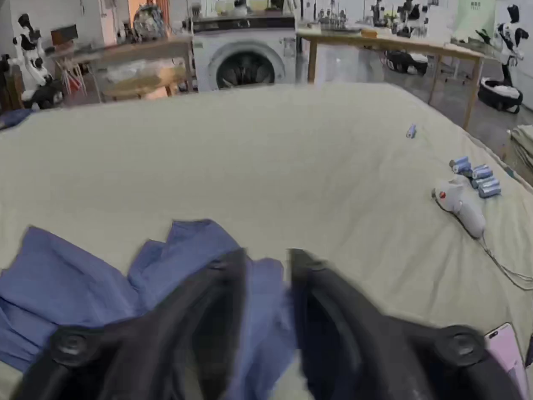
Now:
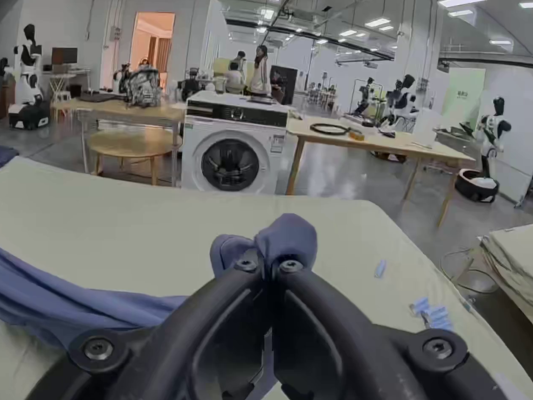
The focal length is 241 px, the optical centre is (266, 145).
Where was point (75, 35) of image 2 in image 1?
[70, 14]
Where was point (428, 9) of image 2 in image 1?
out of view
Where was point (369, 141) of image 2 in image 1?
[382, 37]
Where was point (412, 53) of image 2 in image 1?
out of view
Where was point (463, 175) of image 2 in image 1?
[485, 84]
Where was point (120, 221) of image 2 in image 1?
[138, 125]
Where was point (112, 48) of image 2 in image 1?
[110, 14]
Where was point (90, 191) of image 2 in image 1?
[108, 113]
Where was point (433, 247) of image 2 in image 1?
hidden
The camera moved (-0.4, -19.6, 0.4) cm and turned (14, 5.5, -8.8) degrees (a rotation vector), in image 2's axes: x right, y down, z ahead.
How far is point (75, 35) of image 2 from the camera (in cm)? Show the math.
Match in image 1: (70, 14)
Lens distortion: too large to triangulate
Depth ≈ 418.0 cm
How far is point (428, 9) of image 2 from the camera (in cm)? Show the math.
Match in image 1: out of view, so can't triangulate
Depth ≈ 494.8 cm
